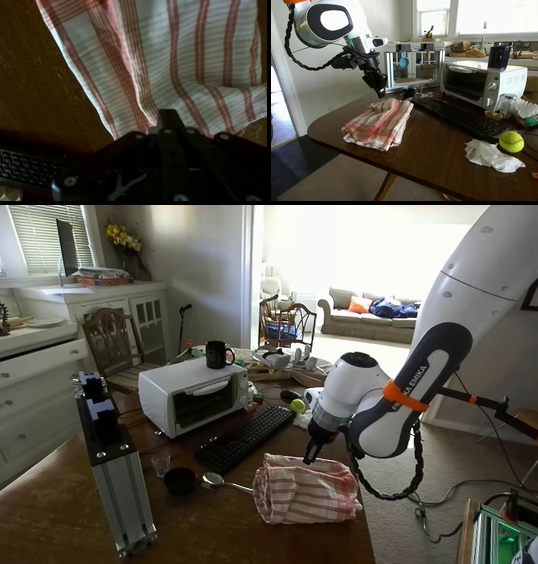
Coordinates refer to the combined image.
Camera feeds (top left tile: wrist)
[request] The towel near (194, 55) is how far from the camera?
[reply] Depth: 22.0 cm.
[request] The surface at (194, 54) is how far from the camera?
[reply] Depth: 22.0 cm.
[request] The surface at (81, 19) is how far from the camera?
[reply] Depth: 21.1 cm.
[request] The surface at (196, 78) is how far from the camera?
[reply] Depth: 23.6 cm.
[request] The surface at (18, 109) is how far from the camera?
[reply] Depth: 35.1 cm.
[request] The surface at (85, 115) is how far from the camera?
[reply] Depth: 34.2 cm.
